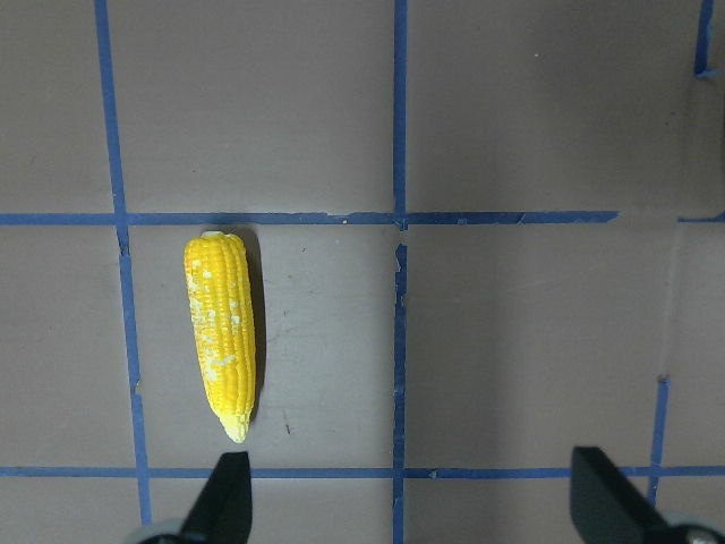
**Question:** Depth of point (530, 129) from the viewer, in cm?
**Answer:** 43.9

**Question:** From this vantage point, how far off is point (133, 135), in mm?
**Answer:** 443

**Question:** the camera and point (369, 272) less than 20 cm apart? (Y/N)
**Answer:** N

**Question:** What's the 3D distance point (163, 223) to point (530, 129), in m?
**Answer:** 0.323

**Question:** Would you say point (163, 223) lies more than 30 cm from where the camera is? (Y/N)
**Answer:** Y

